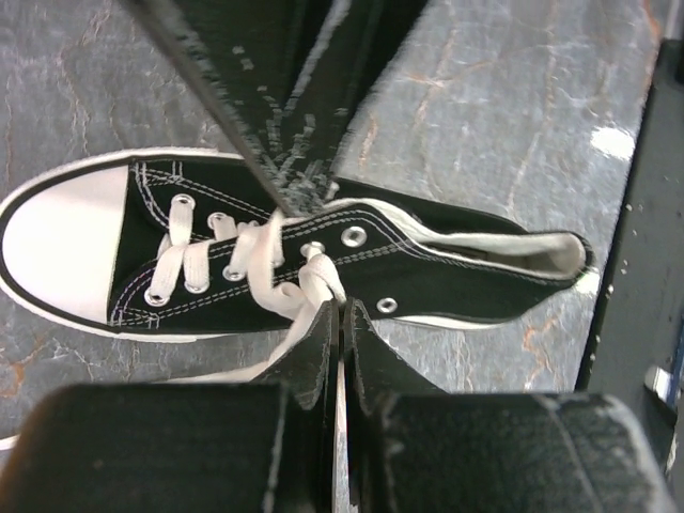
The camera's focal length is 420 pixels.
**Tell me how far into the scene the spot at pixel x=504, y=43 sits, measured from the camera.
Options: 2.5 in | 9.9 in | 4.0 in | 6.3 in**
9.9 in

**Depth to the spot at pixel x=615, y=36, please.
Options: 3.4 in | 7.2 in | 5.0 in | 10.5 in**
10.5 in

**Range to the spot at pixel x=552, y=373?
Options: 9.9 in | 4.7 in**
9.9 in

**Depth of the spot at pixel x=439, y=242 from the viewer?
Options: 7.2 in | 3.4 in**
7.2 in

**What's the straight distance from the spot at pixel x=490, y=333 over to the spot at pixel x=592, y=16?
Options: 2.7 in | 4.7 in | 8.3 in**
8.3 in

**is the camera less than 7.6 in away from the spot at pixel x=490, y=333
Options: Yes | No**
No

